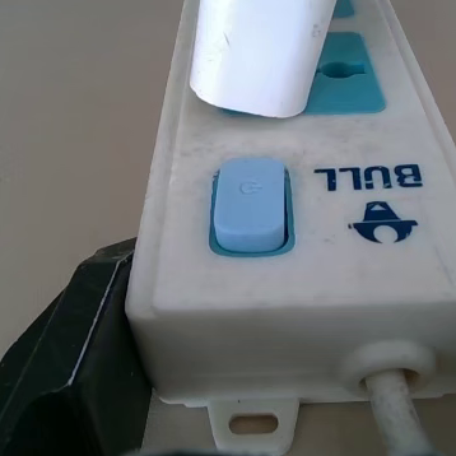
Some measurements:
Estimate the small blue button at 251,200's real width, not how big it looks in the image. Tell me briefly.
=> It's about 1.0 cm across.
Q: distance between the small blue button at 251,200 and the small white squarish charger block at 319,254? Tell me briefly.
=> Just about 1.3 cm.
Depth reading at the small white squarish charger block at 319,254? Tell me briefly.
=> It's 7.3 cm away.
